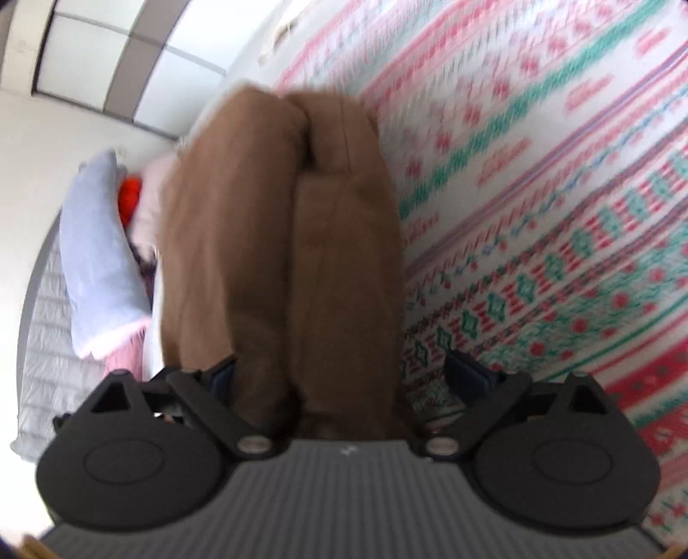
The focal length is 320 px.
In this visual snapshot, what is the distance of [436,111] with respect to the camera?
0.683 ft

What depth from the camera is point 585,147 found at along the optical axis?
12.3 cm

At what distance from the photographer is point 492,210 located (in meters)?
0.161

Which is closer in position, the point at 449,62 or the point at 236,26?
the point at 449,62

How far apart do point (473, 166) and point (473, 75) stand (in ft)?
0.271

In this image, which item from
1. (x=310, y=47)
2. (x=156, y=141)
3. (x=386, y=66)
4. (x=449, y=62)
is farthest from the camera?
(x=156, y=141)

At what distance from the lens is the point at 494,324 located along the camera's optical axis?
0.484 ft

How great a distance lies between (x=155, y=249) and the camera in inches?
41.30

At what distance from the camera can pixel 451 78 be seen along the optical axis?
0.203 m

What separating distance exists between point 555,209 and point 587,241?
0.078 feet

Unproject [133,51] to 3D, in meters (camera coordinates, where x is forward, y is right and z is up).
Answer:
(1.336, -1.442, 1.523)

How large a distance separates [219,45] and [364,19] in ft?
6.135

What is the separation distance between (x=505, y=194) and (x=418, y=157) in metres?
0.076

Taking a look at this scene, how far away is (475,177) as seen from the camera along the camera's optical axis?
174 millimetres

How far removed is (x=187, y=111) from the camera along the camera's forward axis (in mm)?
1924

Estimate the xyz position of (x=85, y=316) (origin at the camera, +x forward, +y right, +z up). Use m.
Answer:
(0.903, -1.002, -0.136)

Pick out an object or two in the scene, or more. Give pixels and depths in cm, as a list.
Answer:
- bedspread (559, 215): 13.2 cm
- light-blue cloth (95, 258): 89.6 cm

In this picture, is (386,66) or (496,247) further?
(386,66)
